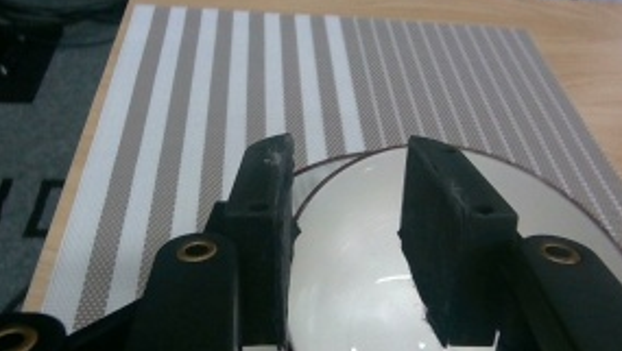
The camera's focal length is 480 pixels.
When the surface at [363, 55] and the surface at [378, 260] are compared by distance to the camera, the closer is the surface at [378, 260].
The depth of the surface at [607, 195] is 27.2 cm.
The estimated depth of the surface at [326, 20] from the camera is 35.3 cm.
